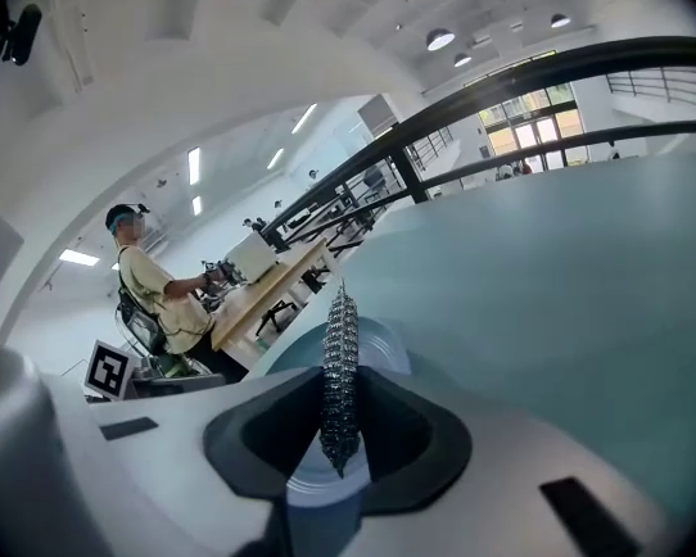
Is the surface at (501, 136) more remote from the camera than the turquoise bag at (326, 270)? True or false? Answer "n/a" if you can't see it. n/a
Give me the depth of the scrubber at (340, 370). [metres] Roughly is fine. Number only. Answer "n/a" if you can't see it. 0.10
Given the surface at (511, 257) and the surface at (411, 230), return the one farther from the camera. surface at (411, 230)
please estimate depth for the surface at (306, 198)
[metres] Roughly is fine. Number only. 1.10
